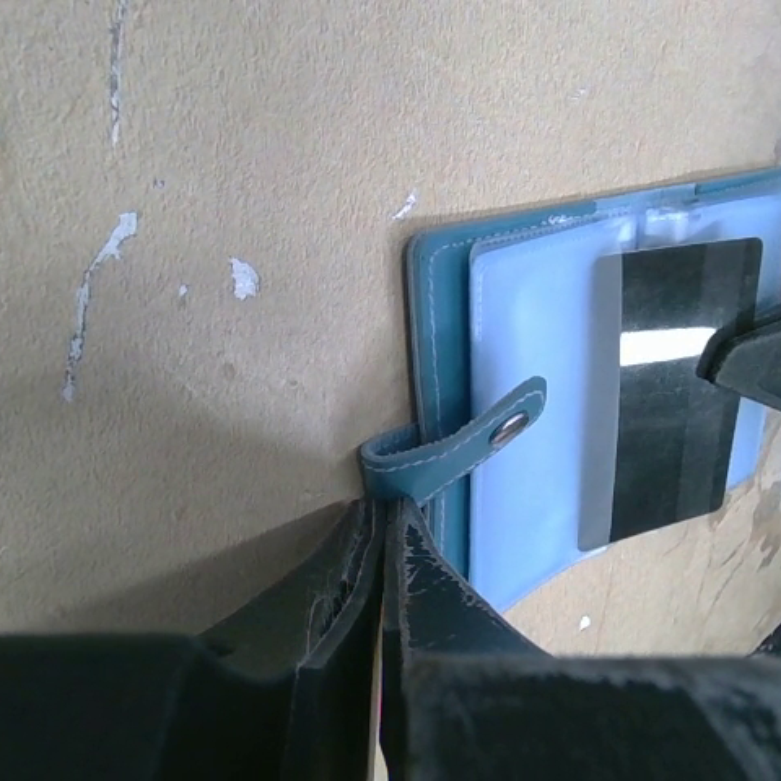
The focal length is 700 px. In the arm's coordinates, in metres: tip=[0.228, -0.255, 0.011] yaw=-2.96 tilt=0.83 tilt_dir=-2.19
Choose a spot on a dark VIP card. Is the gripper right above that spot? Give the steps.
Dark VIP card: at (687, 283)
Where the gripper would land: (368, 505)
Gap right in the image ≈ 0.096 m
Gap up in the image ≈ 0.042 m
Image right, in the arm's axes = (cos(yaw), sin(yaw)) = (cos(-2.96), sin(-2.96)) = (-0.984, -0.181)
Image up, in the arm's axes = (-sin(yaw), cos(yaw)) = (0.181, -0.984)
Move = gap right * image right + gap up * image up = 0.096 * (-0.984, -0.181) + 0.042 * (0.181, -0.984) = (-0.087, -0.059) m
Target = tip + move = (0.228, -0.255) + (-0.087, -0.059) = (0.141, -0.314) m
Length of the move = sqrt((-0.087)^2 + (-0.059)^2) = 0.105 m
Lined up (within 0.02 m)? 0.105 >= 0.02, so no
